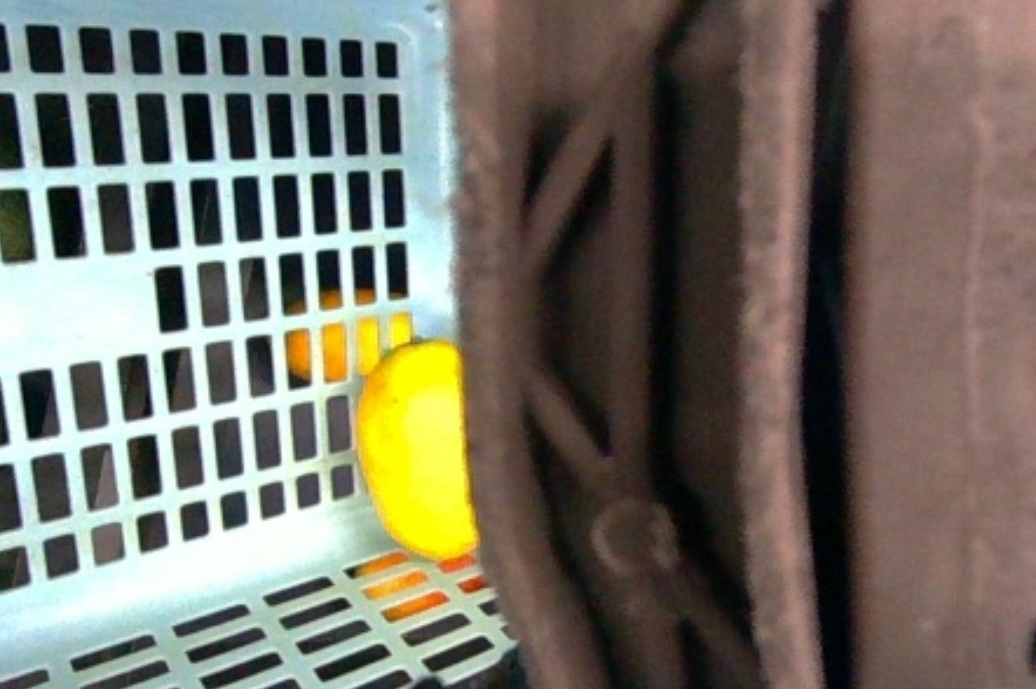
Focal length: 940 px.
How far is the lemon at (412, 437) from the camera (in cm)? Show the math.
Physical span ≈ 7.7 cm
Edges: (404, 344), (423, 556)
Span in the image = √((423 − 404)² + (556 − 344)²) = 213 px
Depth = focal length × physical span ÷ span in the image = 940 × 7.7 ÷ 213 = 34.0 cm
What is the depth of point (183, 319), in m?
0.310
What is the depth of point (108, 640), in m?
0.302
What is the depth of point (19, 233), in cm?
27.8
